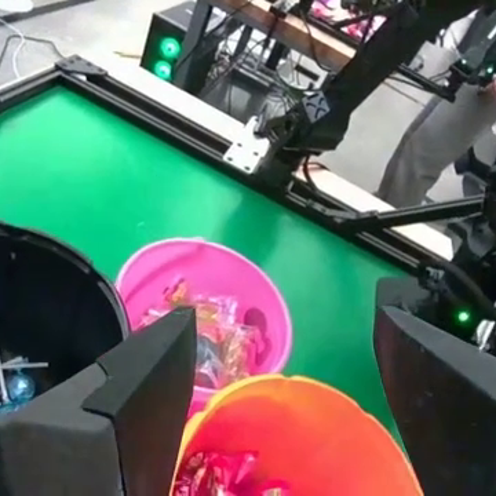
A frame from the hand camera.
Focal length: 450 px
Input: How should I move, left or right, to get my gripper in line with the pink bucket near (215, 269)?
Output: left
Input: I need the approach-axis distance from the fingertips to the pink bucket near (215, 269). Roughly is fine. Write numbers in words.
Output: twenty-nine centimetres
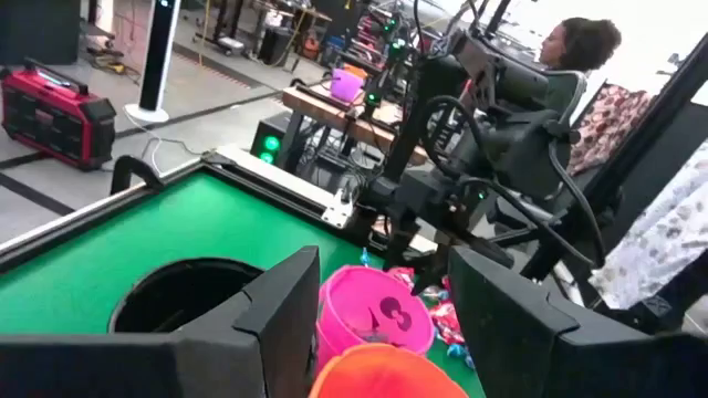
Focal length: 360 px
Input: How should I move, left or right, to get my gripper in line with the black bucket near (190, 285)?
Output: left
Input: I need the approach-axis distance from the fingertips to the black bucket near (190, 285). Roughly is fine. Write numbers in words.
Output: twenty-three centimetres
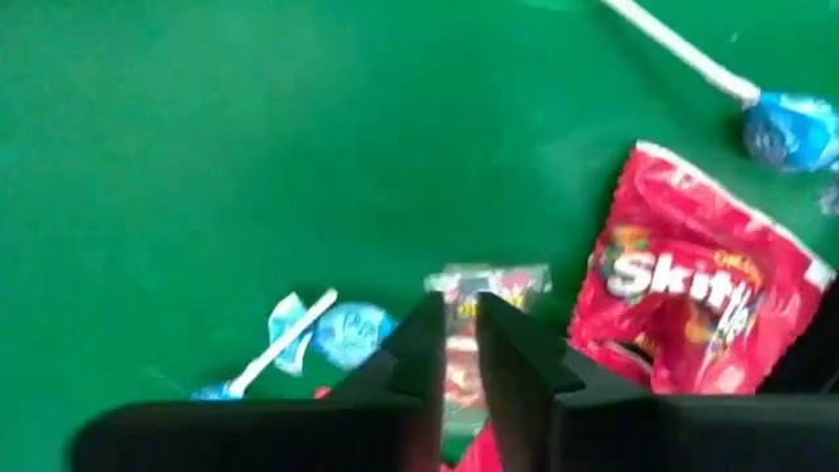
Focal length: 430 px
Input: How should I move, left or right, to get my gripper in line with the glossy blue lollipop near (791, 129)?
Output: right
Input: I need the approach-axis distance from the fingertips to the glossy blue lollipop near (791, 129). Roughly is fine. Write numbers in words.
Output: two centimetres
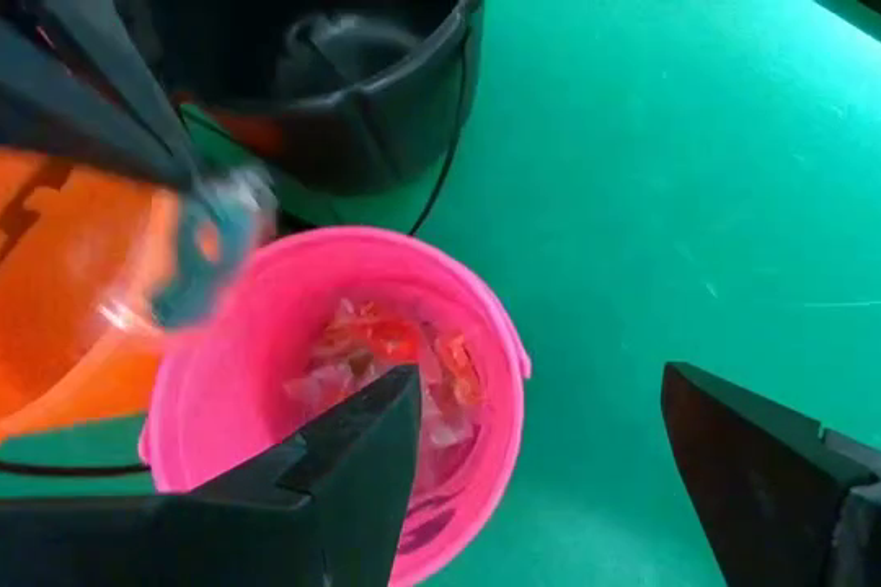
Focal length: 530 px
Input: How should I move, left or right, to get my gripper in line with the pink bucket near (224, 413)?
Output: left
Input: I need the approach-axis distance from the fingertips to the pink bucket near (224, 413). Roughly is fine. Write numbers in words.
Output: eleven centimetres
